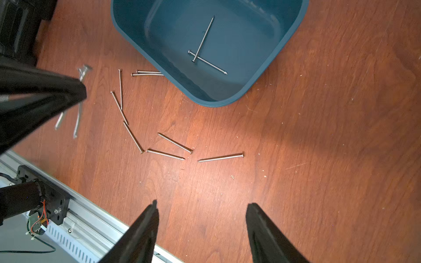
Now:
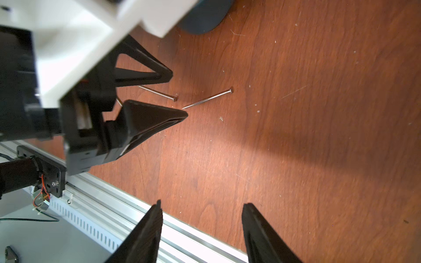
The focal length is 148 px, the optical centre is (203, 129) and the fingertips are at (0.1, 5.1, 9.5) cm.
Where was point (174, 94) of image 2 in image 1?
[190, 147]
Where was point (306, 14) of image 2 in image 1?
[307, 108]
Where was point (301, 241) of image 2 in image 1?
out of view
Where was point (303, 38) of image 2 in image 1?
[305, 125]
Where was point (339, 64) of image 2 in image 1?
[332, 152]
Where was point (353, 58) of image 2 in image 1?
[342, 149]
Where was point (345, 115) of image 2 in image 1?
[335, 192]
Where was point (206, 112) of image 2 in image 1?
[219, 168]
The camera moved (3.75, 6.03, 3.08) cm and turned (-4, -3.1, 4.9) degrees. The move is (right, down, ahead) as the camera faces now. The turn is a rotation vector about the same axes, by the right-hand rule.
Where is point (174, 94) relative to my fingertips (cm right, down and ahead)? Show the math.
Match in image 1: (190, 147)
Lens distortion: small, but non-square pixels can throw off triangulation
Depth ≈ 21.7 cm
Right of the camera ≈ -4.3 cm
Down from the camera ≈ -4.7 cm
Offset = (right, down, depth) - fingertips = (-4.3, -4.7, 21.7) - (0.1, 5.1, 9.5) = (-4.4, -9.8, 12.2) cm
If I closed now, would that point be between the fingertips? no
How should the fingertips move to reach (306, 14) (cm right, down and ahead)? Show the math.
Match in image 1: (307, 108)
Lens distortion: small, but non-square pixels can throw off triangulation
Depth ≈ 15.4 cm
Right of the camera ≈ 10.8 cm
Down from the camera ≈ -11.2 cm
Offset = (right, down, depth) - fingertips = (10.8, -11.2, 15.4) - (0.1, 5.1, 9.5) = (10.7, -16.3, 5.9) cm
If I closed now, would that point be between the fingertips? no
